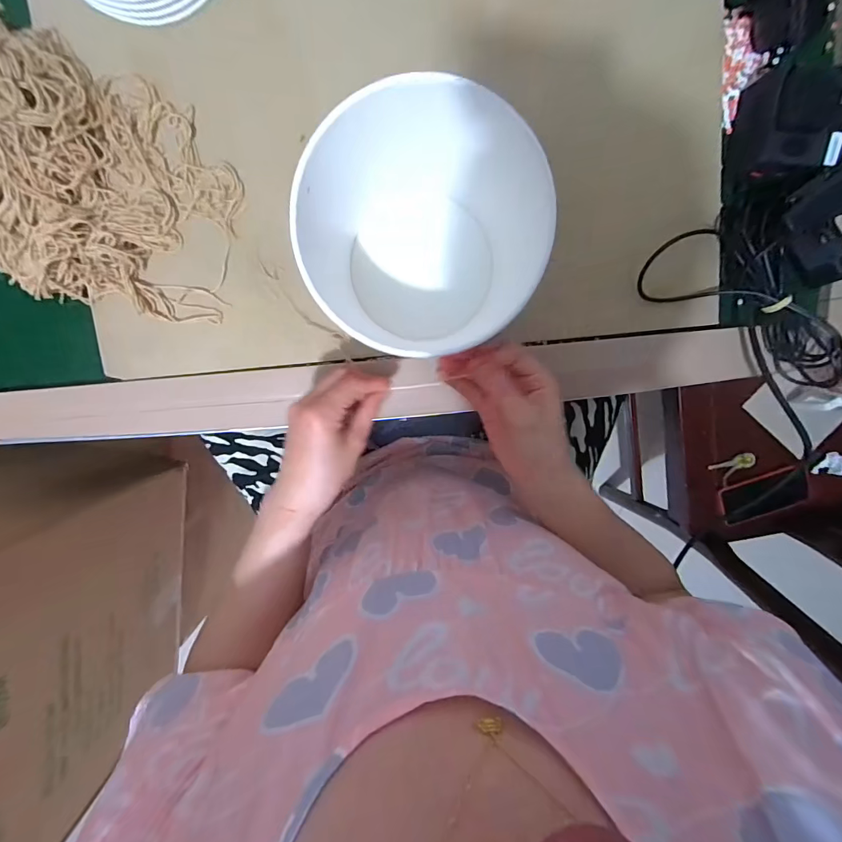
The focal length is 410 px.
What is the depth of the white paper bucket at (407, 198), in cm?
31.9
